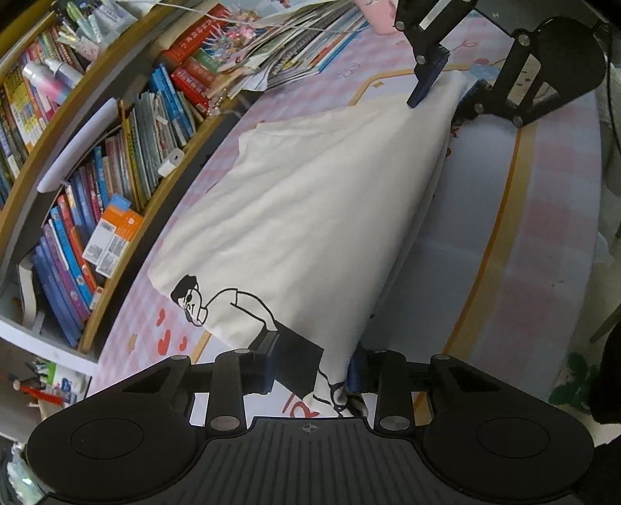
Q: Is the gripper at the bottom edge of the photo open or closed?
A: The gripper is at least partly open, as there is a gap between its two fingers.
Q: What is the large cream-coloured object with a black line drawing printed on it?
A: It is a piece of cloth or a fabric item bearing a printed cartoon figure.
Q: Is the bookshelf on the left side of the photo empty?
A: No, the bookshelf is not empty.
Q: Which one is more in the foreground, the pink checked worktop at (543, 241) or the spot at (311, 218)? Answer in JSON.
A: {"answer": "pink checked worktop"}
